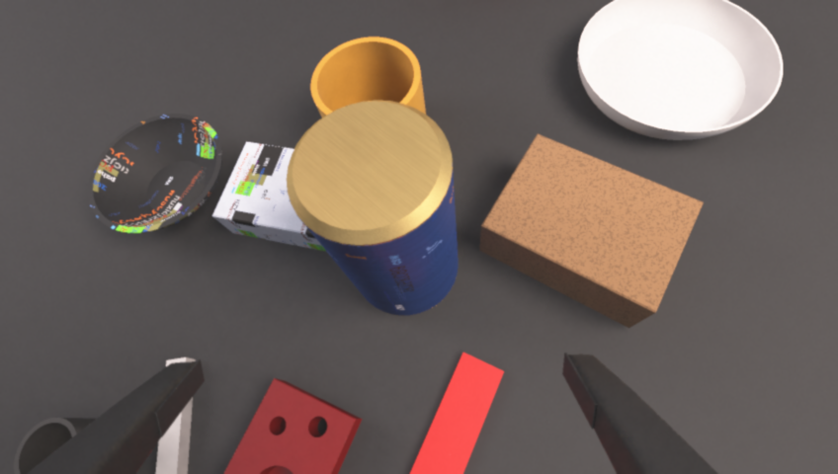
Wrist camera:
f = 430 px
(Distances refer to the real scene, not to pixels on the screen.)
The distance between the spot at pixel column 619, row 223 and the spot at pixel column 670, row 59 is 167 mm.
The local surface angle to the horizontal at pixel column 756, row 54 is 63°.
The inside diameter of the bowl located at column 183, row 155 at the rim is 87 mm.
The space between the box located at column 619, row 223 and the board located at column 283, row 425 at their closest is 122 mm.
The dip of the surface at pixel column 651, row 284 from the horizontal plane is 0°.
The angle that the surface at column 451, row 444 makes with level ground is 0°.
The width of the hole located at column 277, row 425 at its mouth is 9 mm.
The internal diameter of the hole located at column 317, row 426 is 10 mm.
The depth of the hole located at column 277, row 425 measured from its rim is 15 mm.
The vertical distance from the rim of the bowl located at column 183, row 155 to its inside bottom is 23 mm.
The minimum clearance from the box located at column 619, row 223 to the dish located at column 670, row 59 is 48 mm.
